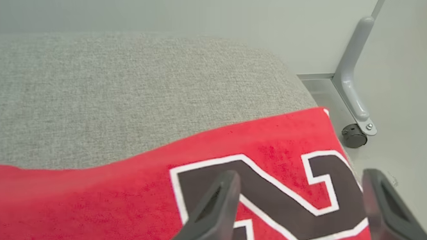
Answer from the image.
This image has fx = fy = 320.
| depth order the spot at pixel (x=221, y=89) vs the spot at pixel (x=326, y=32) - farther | The spot at pixel (x=326, y=32). |
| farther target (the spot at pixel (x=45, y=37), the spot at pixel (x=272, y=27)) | The spot at pixel (x=272, y=27). |
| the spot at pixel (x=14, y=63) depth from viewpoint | 28.1 cm. |
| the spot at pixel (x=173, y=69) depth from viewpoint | 30.1 cm. |
